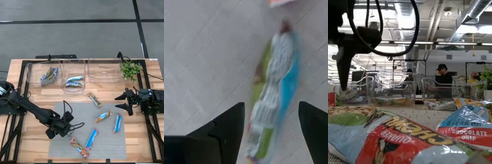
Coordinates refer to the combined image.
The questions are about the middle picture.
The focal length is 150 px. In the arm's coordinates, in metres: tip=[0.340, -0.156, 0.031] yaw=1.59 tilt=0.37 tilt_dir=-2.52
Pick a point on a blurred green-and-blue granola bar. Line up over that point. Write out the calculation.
Blurred green-and-blue granola bar: at (273, 98)
Going straight down, the gripper lands at: (275, 104)
Offset right in the image ≈ -0.003 m
Offset up in the image ≈ 0.005 m
Image right, in the arm's axes = (cos(yaw), sin(yaw)) = (cos(1.59), sin(1.59)) = (-0.019, 1.000)
Image up, in the arm's axes = (-sin(yaw), cos(yaw)) = (-1.000, -0.019)
Move = offset right · image right + offset up · image up = -0.003 · (-0.019, 1.000) + 0.005 · (-1.000, -0.019) = (-0.005, -0.003) m
New position = tip + move = (0.340, -0.156) + (-0.005, -0.003) = (0.335, -0.159) m
Length of the move = √((-0.005)² + (-0.003)²) = 0.006 m
Already lined up (within 0.02 m)? 0.006 < 0.02, so yes
